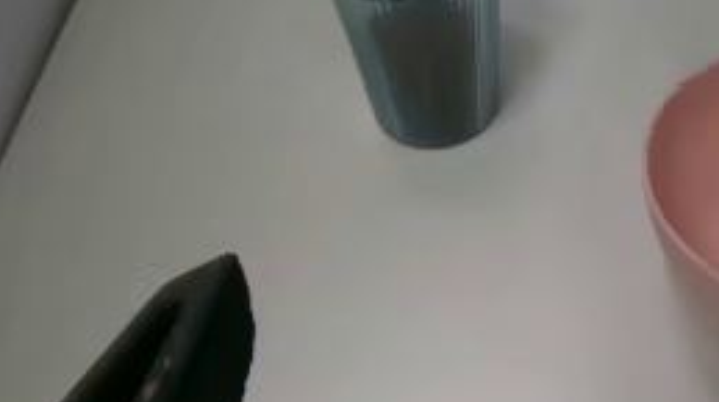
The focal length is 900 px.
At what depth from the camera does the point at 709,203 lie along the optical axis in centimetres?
41.8

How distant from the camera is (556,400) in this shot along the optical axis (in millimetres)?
386

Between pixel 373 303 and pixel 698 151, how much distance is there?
6.79 inches

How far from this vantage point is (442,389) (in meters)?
0.401

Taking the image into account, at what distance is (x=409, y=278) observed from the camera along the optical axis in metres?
0.441

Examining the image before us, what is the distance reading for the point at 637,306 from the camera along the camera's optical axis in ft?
1.338

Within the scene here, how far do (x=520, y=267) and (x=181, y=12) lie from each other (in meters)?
0.282

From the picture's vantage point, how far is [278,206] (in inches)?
19.05

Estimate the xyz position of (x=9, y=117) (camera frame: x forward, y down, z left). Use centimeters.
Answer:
(55.3, -4.4, 19.2)

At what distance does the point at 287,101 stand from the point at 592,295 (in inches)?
8.33

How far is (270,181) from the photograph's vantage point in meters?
0.496

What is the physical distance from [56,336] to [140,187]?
0.093 metres

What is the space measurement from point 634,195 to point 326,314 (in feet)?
0.546

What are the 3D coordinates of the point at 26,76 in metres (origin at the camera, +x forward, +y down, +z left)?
(0.570, -0.069, 0.188)

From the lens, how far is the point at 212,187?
500 mm

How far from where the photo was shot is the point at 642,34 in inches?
20.31

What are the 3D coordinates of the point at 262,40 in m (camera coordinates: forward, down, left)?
(0.564, -0.093, 0.054)

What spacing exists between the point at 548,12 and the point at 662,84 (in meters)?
0.087
